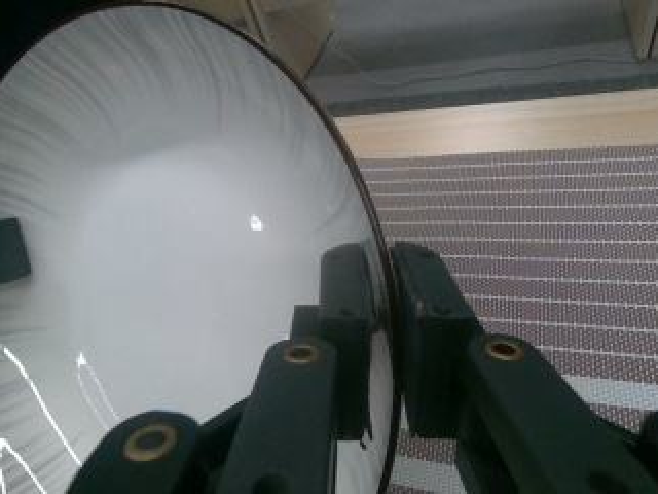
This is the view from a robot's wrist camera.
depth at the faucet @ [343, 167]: Not in frame.
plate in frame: 1.
